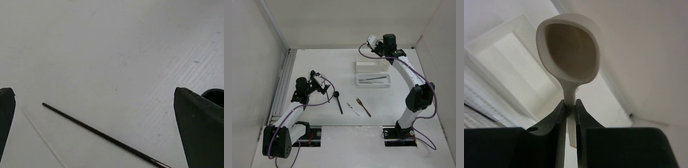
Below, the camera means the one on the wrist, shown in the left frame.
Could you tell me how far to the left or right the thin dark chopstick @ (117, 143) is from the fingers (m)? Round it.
0.02 m right
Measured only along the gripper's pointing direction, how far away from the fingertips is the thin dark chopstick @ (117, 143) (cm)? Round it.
~3 cm
